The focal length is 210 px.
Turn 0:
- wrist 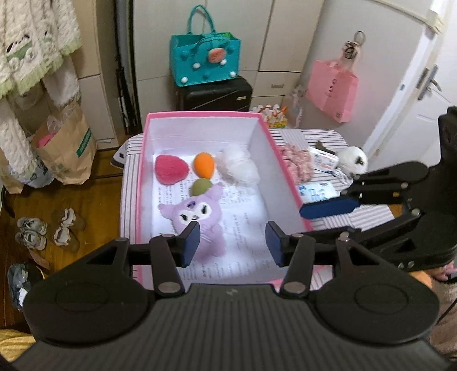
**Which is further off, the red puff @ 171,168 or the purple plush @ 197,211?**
red puff

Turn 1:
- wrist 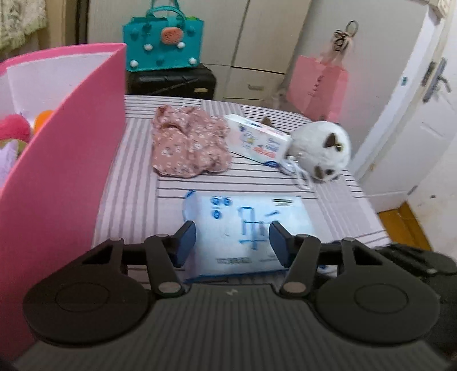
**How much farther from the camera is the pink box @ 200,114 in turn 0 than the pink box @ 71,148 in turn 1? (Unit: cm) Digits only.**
25.5

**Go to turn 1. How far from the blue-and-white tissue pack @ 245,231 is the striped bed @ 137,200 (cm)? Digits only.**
10.3

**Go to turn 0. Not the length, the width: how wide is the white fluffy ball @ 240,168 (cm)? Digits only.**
6.1

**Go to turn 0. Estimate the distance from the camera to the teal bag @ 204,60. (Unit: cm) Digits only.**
79.2

